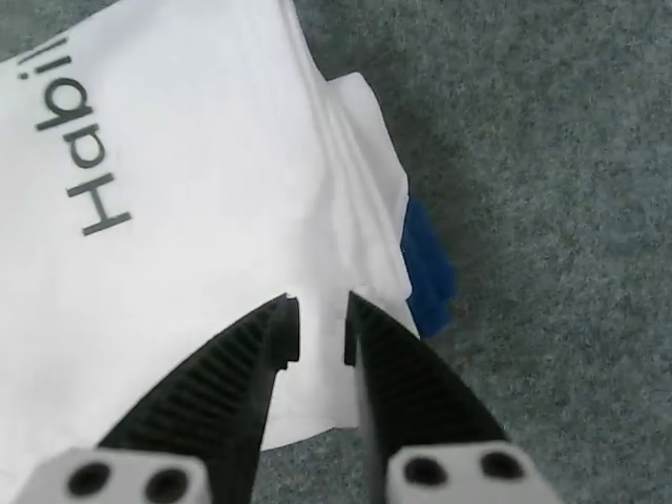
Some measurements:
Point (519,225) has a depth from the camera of 213 millimeters.
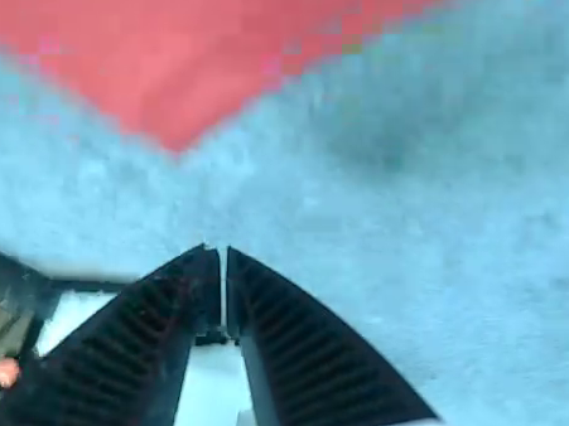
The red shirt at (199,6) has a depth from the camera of 111 millimeters.
